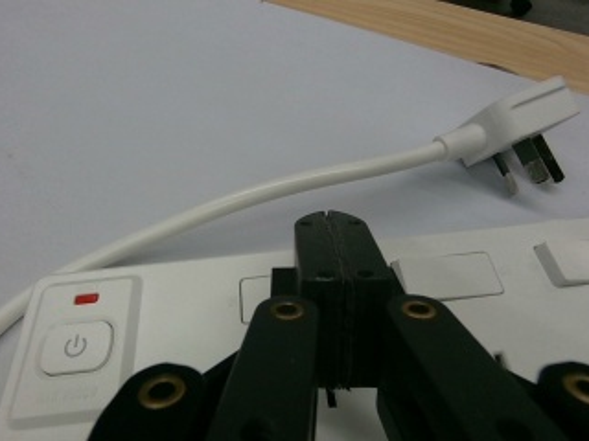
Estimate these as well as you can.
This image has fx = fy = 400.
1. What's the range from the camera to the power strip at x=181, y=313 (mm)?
Around 112 mm.
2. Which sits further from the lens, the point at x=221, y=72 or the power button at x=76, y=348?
The point at x=221, y=72.
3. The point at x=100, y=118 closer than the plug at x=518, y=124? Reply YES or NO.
NO.
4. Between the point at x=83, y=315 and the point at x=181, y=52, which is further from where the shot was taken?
The point at x=181, y=52.
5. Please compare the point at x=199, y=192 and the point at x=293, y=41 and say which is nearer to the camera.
The point at x=199, y=192.
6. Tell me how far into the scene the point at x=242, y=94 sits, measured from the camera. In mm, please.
Around 207 mm.
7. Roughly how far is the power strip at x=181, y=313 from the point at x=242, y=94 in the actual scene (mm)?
Around 132 mm.
